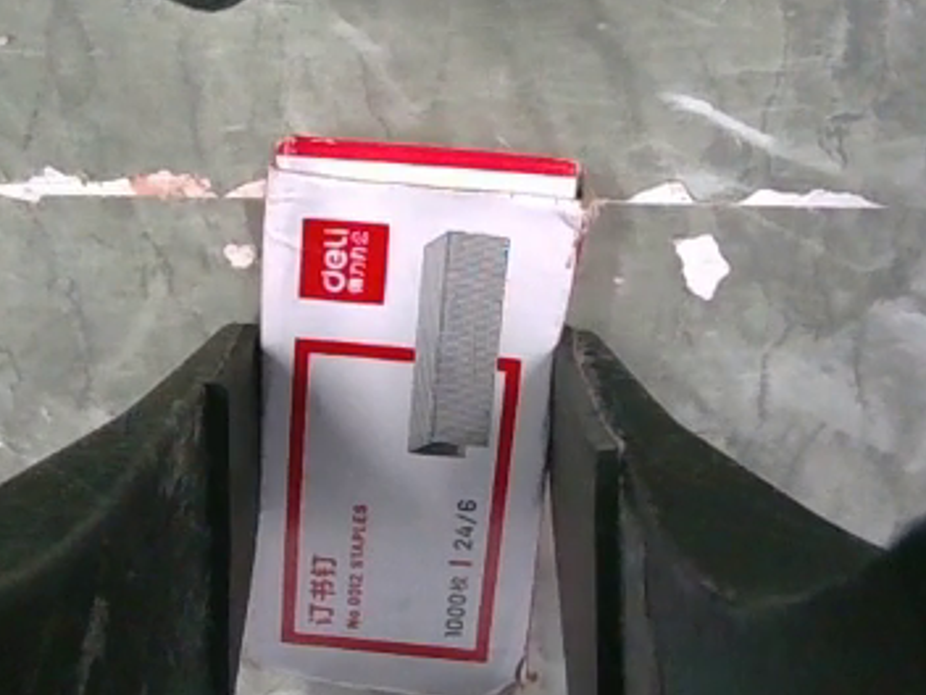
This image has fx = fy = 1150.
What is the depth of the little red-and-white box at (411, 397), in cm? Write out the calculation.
Actual size ≈ 7.0 cm
Opposite edges: (389, 687), (430, 149)
Size in the image = √((430 - 389)² + (687 - 149)²) = 540 px
Depth = focal length × actual size / size in the image = 1150 × 7.0 / 540 = 14.9 cm
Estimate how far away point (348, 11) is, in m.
0.141
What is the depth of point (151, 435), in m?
0.103
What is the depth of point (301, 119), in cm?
14.4
